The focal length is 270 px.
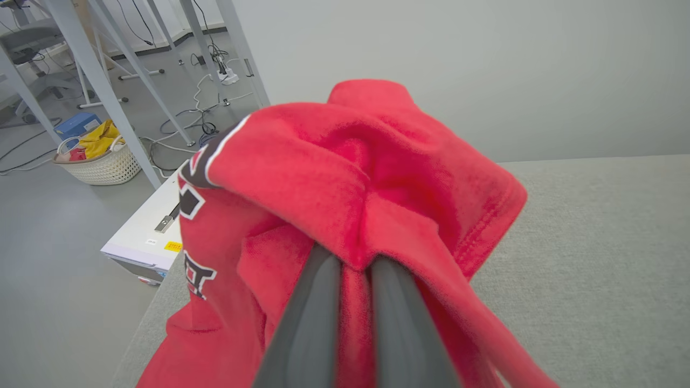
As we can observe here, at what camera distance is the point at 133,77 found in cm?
205.0

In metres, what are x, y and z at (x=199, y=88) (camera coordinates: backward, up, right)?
(-1.645, 0.609, -0.915)

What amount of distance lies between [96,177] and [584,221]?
1441 mm

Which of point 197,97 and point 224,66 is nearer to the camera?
point 197,97

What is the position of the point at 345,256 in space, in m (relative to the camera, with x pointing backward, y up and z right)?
(-0.077, -0.021, 0.001)

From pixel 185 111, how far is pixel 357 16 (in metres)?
1.37

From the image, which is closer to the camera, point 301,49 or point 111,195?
point 301,49

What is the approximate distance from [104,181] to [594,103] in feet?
5.08

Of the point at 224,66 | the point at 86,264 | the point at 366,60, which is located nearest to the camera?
the point at 366,60

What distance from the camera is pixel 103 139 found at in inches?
40.63

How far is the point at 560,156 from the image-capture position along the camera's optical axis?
55.9 centimetres

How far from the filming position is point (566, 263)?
236 mm

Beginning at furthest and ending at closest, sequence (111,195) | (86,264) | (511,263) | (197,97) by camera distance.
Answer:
(197,97)
(111,195)
(86,264)
(511,263)

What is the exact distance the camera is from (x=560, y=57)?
1.394 feet

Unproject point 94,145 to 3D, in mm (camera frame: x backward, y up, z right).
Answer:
(-1002, 154, -986)

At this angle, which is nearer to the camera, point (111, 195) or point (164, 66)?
point (111, 195)

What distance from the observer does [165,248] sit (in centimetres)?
57.2

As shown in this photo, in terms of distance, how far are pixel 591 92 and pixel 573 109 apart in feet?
0.12

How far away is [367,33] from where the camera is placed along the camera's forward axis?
0.44 m

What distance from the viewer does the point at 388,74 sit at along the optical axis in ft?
1.59

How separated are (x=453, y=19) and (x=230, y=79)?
1569 mm

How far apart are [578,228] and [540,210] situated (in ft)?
0.12

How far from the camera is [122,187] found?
1.06 m
